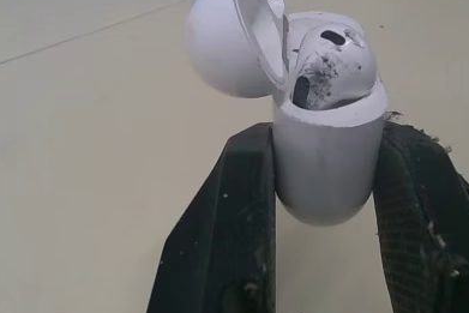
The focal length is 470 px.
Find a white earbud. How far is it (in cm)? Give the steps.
Pixel: (335, 74)
Edge pixels: (333, 23), (333, 107)
Apparent size = 107 - 23 = 84 px
True size: about 1.4 cm
Depth = focal length * true size / apparent size = 470 * 1.4 / 84 = 7.8 cm
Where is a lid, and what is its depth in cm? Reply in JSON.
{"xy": [235, 32], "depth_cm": 7.5}
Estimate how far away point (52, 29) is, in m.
0.313
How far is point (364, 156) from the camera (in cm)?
8.0
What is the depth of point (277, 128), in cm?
8.1
